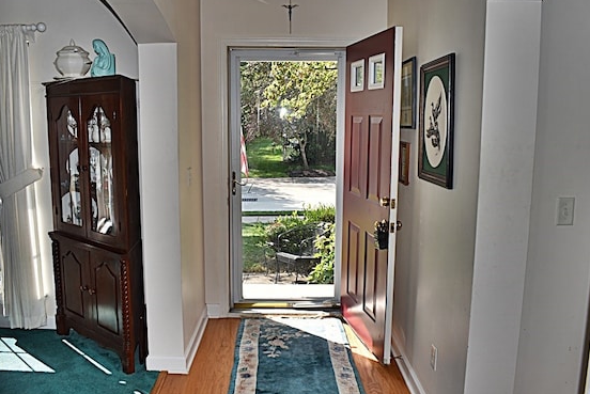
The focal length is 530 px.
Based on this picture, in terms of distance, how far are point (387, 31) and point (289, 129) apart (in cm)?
136

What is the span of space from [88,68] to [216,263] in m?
1.70

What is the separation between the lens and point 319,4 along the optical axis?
397 centimetres

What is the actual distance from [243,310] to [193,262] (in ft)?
2.67

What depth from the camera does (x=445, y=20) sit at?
2559 mm

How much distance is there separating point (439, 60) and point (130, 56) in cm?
216

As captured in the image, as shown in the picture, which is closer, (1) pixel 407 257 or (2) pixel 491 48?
(2) pixel 491 48

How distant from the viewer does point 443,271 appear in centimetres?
259

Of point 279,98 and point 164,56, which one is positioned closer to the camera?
point 164,56

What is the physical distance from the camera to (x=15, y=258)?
3.80 m

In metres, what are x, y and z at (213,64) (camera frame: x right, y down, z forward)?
(-0.61, -0.99, 3.95)

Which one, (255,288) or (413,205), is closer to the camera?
(413,205)

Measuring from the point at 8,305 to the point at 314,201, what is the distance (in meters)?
2.44

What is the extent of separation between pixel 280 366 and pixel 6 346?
1915 millimetres

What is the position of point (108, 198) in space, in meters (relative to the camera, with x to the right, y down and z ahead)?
(-1.14, 0.01, 3.23)

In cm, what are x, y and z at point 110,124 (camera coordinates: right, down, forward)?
(-108, -43, 310)

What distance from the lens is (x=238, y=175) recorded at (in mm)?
4249

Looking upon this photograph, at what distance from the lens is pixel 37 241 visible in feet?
12.6

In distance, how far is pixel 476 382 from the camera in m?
2.22

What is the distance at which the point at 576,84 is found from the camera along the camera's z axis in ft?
6.82

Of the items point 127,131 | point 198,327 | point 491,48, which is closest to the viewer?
point 491,48

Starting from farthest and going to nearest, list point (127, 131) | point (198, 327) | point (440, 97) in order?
1. point (198, 327)
2. point (127, 131)
3. point (440, 97)

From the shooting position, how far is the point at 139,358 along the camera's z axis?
3331mm
